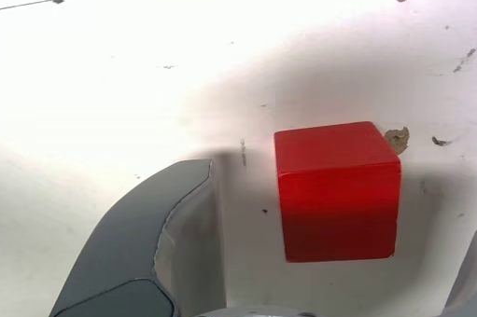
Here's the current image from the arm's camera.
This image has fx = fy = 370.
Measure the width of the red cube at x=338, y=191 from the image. Approximately 4.0 centimeters
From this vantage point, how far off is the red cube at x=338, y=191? Approximately 12.3 centimeters
